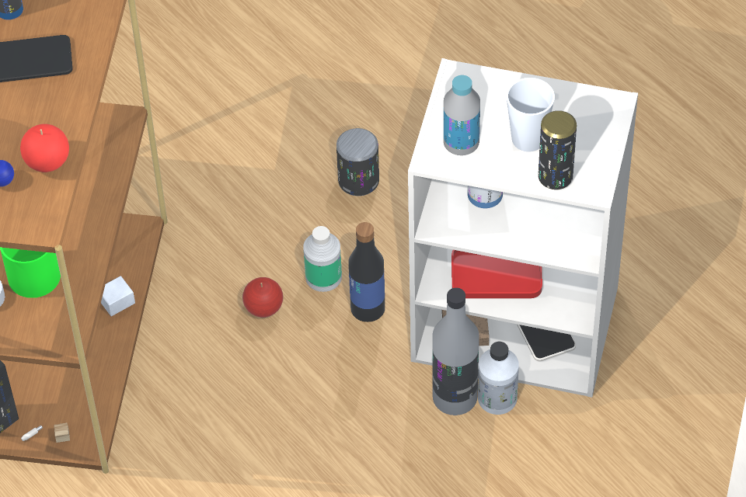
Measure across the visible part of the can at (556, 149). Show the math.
Real size: about 5.2 cm
Edge pixels: (539, 148), (574, 150)
Size in pixels = sqrt((574 - 539)^2 + (150 - 148)^2) = 35 px
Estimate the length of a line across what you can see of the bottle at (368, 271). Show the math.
Real size: about 5.9 cm
Edge pixels: (348, 272), (383, 271)
Size in pixels = sqrt((383 - 348)^2 + (272 - 271)^2) = 35 px
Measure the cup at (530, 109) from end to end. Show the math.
Real size: about 11.4 cm
Edge pixels: (530, 78), (530, 151)
Size in pixels = 151 - 78 = 73 px
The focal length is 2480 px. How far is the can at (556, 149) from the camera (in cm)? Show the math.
Depth = focal length * real size / size in pixels = 2480 * 5.2 / 35 = 368.5 cm
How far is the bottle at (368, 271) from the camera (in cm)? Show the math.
Depth = focal length * real size / size in pixels = 2480 * 5.9 / 35 = 418.1 cm
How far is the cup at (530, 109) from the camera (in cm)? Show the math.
Depth = focal length * real size / size in pixels = 2480 * 11.4 / 73 = 387.3 cm
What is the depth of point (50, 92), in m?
3.774
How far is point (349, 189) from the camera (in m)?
4.427
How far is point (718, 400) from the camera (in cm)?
417.8
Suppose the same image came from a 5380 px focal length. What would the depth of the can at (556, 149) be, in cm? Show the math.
Depth = focal length * real size / size in pixels = 5380 * 5.2 / 35 = 799.3 cm
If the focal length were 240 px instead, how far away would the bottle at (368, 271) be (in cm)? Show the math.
Depth = focal length * real size / size in pixels = 240 * 5.9 / 35 = 40.5 cm
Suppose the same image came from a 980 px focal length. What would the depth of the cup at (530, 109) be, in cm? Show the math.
Depth = focal length * real size / size in pixels = 980 * 11.4 / 73 = 153.0 cm
